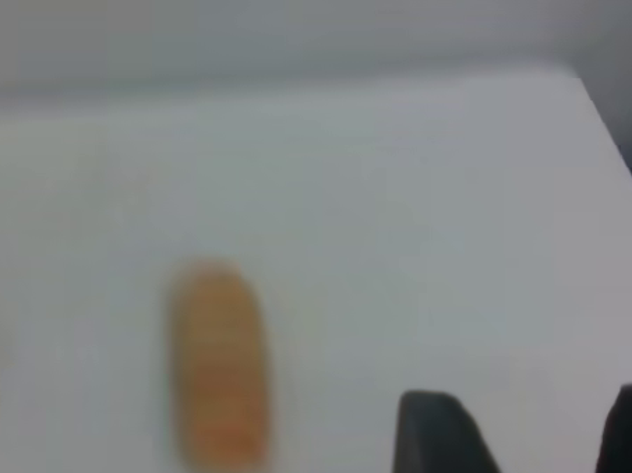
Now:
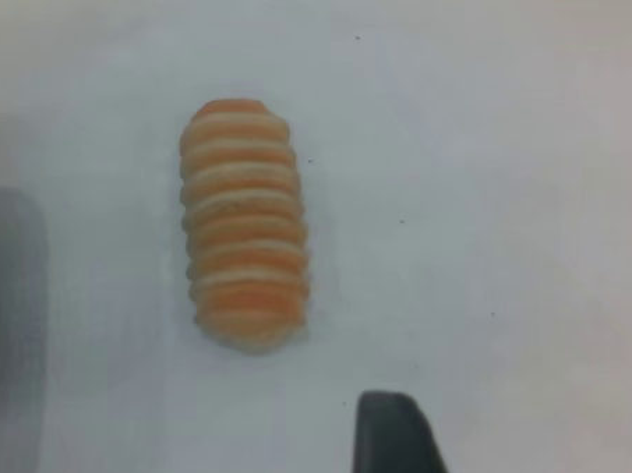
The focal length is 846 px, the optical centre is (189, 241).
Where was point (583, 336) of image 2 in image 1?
hidden
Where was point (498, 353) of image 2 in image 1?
out of view
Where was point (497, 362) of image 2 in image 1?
out of view
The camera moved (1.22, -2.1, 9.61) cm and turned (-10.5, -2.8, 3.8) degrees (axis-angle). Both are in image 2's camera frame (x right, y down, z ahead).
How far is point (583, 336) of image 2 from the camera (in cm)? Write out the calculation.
In image 1: hidden, so can't triangulate
Depth by eye ≈ 41.0 cm
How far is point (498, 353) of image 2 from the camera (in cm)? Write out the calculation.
In image 1: out of view, so can't triangulate
Depth by eye ≈ 41.2 cm
